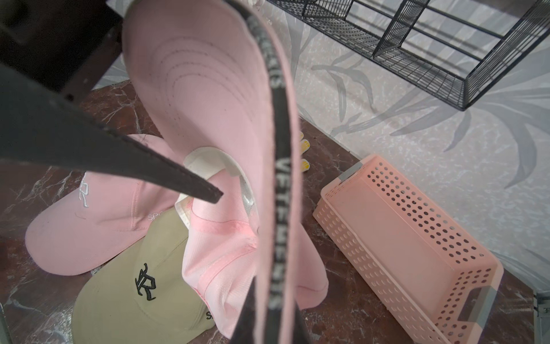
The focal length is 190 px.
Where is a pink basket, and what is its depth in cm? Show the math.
Position in the image: (432, 274)
Opposite edges: (371, 288), (454, 220)
Span in the image = √((454 - 371)² + (288 - 220)²) = 107 px
Actual span ≈ 22.1 cm
Distance from the camera = focal length × actual span / span in the image = 190 × 22.1 / 107 = 39.2 cm
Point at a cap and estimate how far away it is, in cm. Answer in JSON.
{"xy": [102, 218], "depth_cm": 30.5}
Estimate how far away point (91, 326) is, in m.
0.282
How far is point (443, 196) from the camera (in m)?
0.496
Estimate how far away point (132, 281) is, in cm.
31.6
